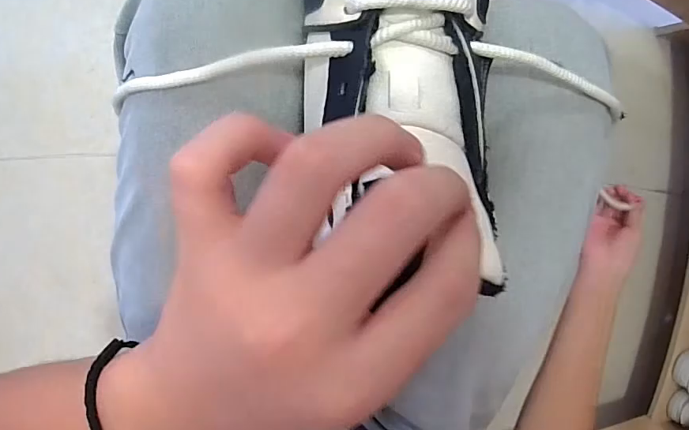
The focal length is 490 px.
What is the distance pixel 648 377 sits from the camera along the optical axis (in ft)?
2.75

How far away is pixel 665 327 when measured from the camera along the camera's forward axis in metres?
0.84

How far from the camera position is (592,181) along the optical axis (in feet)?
0.82

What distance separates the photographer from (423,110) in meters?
0.18

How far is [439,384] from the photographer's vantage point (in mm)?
310

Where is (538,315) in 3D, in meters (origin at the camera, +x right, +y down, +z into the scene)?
(0.125, 0.061, 0.289)

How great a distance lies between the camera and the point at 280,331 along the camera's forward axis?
0.389 feet

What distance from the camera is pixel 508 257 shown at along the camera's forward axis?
10.02 inches

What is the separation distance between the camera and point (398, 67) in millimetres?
181

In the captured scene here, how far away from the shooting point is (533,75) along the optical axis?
22.1cm
